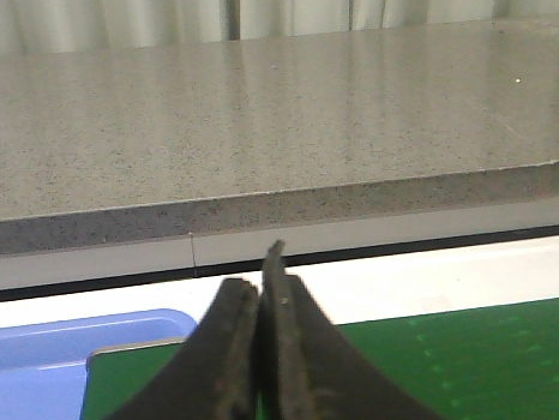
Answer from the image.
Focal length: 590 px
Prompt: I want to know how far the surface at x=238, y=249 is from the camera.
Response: approx. 61.3 cm

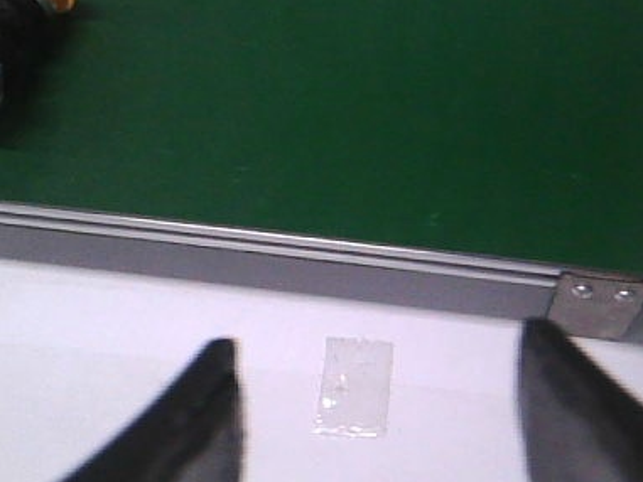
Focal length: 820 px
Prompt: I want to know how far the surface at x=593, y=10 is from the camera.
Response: approx. 34.6 cm

